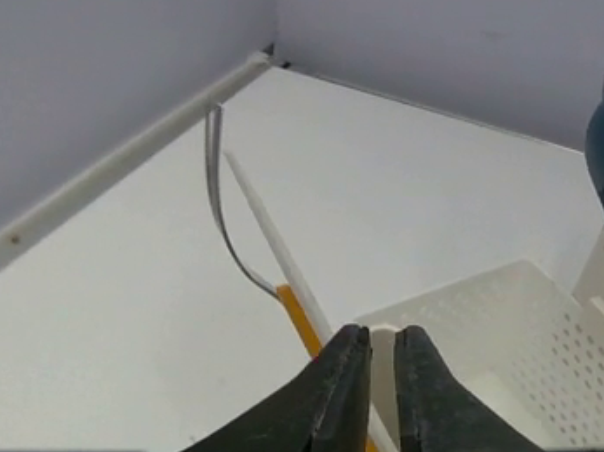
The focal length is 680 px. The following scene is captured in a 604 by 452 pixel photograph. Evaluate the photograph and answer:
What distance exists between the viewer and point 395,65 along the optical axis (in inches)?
30.99

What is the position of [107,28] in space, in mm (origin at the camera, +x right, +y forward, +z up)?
(-157, 597, 161)

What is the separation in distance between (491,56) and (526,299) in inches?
16.68

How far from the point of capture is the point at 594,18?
0.655 m

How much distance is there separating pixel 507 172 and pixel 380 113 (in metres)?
0.152

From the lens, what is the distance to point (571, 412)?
367 mm

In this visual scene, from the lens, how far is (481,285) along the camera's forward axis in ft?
1.190

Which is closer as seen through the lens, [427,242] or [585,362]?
[585,362]

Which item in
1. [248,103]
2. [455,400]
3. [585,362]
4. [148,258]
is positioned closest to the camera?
[455,400]

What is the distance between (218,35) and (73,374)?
1.413 feet

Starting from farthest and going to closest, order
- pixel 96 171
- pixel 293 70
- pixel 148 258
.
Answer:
1. pixel 293 70
2. pixel 96 171
3. pixel 148 258

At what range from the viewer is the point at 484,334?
0.389 metres

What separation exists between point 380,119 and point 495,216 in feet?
0.603

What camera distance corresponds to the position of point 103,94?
0.620m

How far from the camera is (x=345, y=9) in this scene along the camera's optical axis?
784 millimetres

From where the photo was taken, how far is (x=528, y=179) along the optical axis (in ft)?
2.044

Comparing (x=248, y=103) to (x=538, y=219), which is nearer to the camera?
(x=538, y=219)

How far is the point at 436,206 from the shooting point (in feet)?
1.916

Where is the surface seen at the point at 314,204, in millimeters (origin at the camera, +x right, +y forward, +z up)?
(12, 580, 18)

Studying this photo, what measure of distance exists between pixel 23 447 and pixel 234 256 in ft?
0.628

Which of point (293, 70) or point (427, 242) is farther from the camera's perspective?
point (293, 70)

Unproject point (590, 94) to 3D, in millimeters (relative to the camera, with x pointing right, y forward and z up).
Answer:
(306, 694, 141)

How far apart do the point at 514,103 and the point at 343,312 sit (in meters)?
0.388
